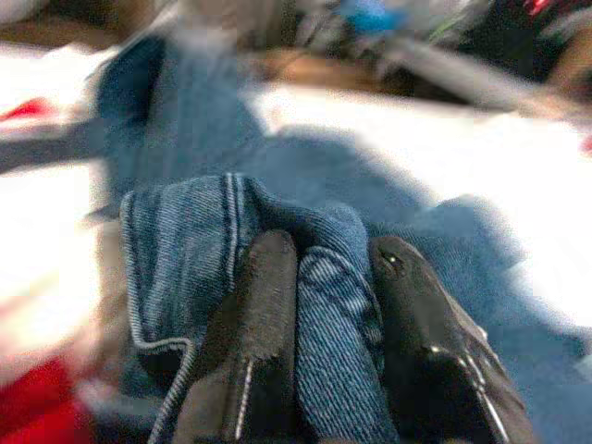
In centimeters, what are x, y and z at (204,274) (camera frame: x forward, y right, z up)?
(10.1, -2.5, -1.4)

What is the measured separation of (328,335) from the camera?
0.228 feet

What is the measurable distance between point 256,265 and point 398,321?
29mm

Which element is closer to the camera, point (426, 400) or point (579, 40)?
point (426, 400)

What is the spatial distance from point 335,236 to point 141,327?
0.057m

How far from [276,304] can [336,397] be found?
1.9 centimetres

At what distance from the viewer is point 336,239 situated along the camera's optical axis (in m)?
0.085

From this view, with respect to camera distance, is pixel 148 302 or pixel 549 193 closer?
pixel 148 302

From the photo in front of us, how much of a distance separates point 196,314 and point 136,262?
0.087 feet

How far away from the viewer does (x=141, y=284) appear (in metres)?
0.105

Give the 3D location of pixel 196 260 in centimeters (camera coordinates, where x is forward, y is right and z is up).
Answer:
(10.3, -2.8, -1.1)

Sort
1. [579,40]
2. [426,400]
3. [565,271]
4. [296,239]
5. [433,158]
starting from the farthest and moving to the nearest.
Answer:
[579,40] > [433,158] > [565,271] > [296,239] > [426,400]

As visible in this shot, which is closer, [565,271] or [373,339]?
[373,339]

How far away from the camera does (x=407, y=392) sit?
6.2cm

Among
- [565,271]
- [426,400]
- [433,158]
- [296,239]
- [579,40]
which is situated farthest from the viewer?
[579,40]

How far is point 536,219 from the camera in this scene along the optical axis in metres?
0.423

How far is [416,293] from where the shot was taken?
0.229 ft

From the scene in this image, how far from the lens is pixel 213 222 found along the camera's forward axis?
0.352ft

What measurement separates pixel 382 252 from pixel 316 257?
14 mm

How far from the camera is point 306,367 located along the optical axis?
67 mm

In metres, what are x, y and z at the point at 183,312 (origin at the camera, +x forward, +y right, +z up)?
(0.098, -0.030, -0.024)

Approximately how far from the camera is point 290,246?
0.085 metres
